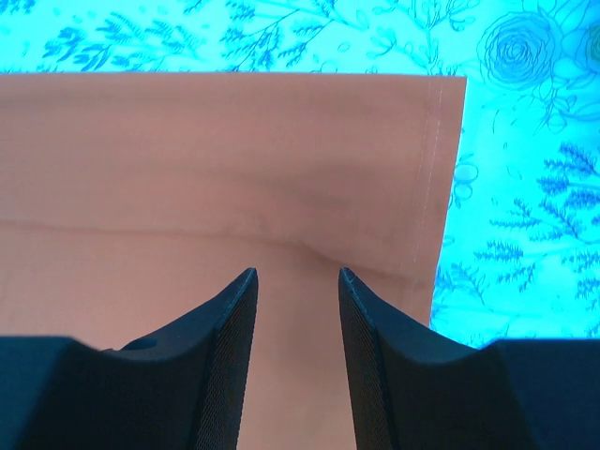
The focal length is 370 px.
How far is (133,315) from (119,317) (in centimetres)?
1.1

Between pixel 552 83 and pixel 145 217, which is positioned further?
pixel 145 217

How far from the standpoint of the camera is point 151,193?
0.757ft

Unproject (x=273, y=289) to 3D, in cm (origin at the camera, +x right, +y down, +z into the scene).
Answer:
(-1.6, 3.6, 22.4)

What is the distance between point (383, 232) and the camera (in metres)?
0.208

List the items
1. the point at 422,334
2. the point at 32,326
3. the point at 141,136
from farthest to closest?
the point at 32,326, the point at 141,136, the point at 422,334

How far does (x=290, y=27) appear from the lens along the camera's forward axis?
0.205 metres

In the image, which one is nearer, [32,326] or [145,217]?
[145,217]

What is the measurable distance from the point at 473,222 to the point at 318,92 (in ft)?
0.367

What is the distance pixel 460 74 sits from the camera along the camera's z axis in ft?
0.631

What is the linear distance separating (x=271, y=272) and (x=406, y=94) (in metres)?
0.126

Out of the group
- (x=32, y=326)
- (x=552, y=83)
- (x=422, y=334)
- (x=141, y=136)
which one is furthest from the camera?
(x=32, y=326)

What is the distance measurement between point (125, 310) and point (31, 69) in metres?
0.168

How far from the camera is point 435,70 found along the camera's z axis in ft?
0.638

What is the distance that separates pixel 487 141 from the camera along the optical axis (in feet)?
0.636

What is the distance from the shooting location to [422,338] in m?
0.079

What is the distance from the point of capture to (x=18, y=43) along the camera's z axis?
9.27 inches

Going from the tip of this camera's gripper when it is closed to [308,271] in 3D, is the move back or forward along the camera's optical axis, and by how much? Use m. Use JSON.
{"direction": "forward", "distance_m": 0.069}

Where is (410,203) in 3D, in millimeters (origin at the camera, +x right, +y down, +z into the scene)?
(61, -14, 204)

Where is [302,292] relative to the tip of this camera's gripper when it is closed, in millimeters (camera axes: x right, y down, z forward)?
(3, 19, 72)

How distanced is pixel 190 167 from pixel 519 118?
7.30 inches

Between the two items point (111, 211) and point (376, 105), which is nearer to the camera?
point (376, 105)

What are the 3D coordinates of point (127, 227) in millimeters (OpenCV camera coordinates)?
(-111, -1, 236)

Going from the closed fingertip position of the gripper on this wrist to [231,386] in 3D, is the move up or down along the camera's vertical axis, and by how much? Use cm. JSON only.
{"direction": "down", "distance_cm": 2.1}

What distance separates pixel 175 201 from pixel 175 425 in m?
0.184

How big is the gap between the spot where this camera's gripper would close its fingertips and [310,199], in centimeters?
7.4

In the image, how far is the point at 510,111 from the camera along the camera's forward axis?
190 mm
